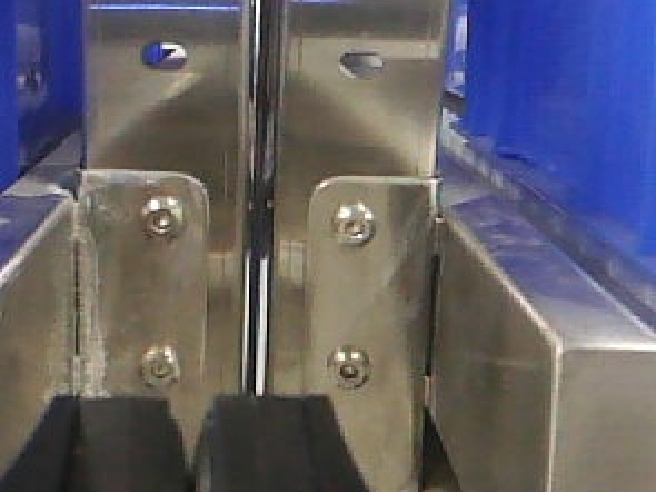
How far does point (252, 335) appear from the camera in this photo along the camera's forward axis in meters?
0.36

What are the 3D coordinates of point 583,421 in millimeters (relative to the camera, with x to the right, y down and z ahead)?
(51, 35, 240)

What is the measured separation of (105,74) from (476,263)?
0.12 meters

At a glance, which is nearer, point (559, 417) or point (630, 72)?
point (559, 417)

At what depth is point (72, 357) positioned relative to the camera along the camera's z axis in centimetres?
32.3

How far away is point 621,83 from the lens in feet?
1.21

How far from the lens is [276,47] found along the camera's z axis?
327 millimetres

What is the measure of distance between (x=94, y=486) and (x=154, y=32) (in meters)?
0.24

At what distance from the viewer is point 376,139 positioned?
0.34 m

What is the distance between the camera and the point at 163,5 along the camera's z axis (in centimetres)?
31.2

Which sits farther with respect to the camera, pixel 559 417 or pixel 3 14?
pixel 3 14

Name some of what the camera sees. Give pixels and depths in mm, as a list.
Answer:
- steel upright posts (263,5): 320 mm

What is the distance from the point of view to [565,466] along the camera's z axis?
0.24 m

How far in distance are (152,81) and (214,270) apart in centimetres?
6.3

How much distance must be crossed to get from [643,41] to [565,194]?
79 millimetres

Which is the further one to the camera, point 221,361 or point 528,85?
point 528,85

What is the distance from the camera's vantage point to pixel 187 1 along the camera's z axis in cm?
31.3

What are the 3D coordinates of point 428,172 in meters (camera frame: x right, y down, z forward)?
(0.030, -0.022, 0.342)
